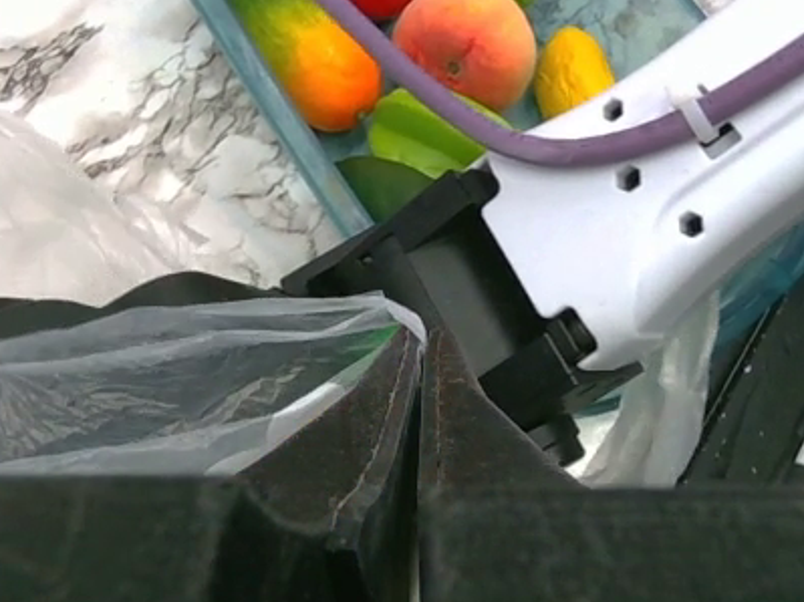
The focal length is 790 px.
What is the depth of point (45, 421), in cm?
14.5
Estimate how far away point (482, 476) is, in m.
0.080
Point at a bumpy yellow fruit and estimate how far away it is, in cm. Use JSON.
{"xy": [571, 71], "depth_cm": 45.8}
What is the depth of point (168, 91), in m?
0.438
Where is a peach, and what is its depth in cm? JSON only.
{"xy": [464, 31], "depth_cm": 41.6}
